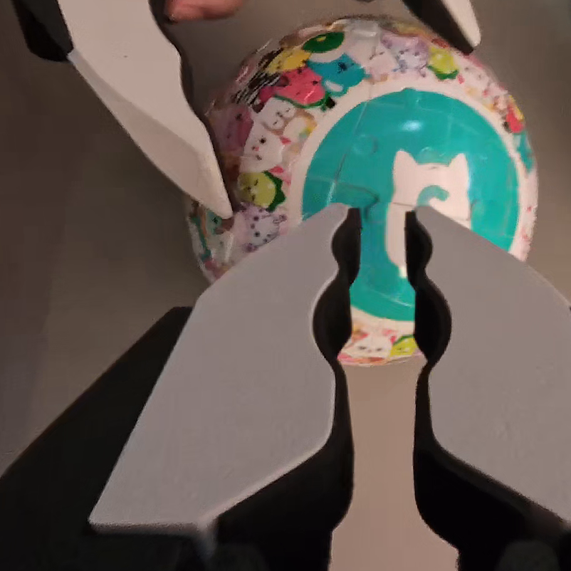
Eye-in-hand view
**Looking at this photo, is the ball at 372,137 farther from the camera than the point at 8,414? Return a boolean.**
False

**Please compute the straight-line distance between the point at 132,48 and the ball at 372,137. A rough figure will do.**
66 millimetres.

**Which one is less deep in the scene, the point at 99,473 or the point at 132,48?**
The point at 99,473.

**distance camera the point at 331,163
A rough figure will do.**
156 millimetres.

